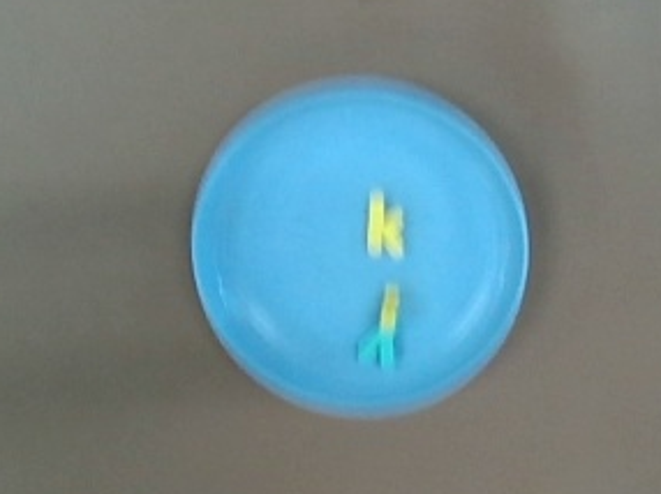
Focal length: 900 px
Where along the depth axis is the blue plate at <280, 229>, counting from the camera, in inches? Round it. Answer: 22 inches.
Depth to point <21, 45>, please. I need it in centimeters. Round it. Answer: 55 centimeters.
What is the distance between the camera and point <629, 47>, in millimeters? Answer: 508 millimeters.
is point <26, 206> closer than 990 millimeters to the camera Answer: Yes.
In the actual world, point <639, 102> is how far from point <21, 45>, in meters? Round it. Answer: 0.37 meters.
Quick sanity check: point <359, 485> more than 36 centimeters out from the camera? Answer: Yes.
